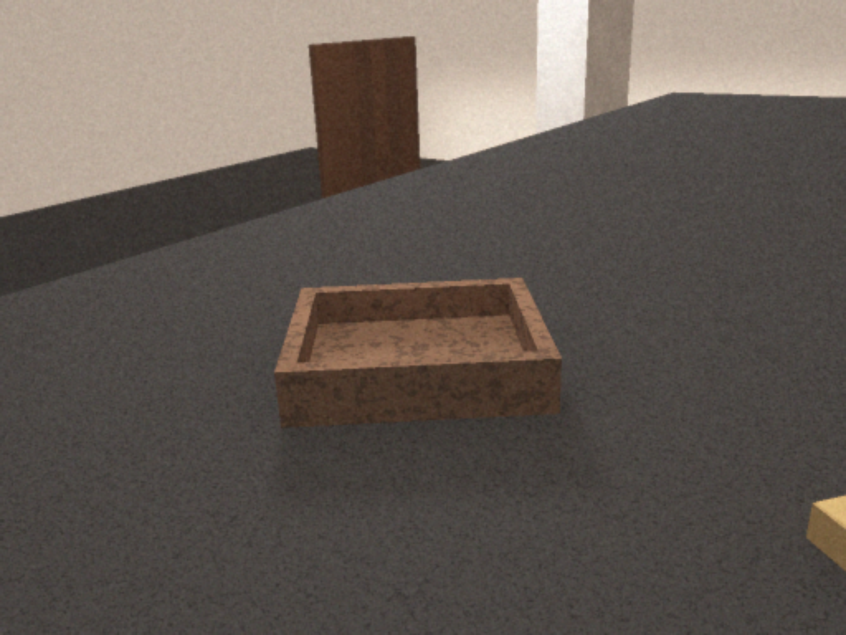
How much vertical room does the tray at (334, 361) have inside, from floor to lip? 14 millimeters
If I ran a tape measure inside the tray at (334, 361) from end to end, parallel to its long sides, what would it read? 82 millimeters
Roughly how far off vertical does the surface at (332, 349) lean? 90°
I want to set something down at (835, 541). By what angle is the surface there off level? 90°
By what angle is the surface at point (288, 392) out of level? 90°
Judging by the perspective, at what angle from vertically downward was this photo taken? 68°
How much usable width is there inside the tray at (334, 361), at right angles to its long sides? 69 millimeters
